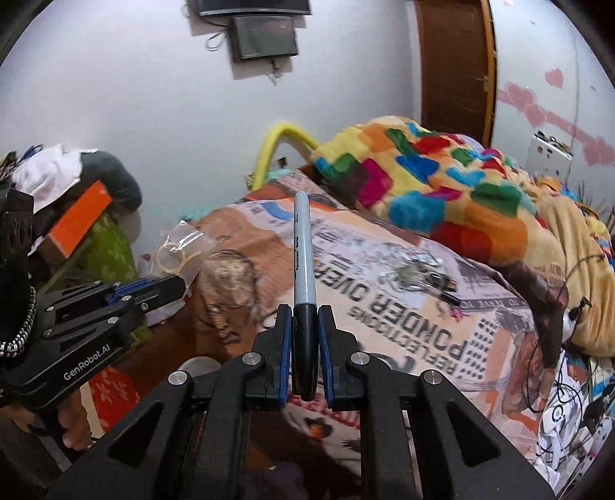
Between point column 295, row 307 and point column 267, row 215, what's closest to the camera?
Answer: Point column 295, row 307 is in front.
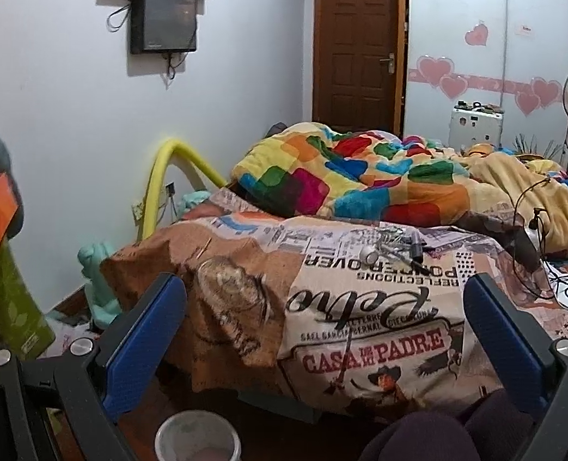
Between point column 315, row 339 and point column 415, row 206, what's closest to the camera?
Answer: Point column 315, row 339 is in front.
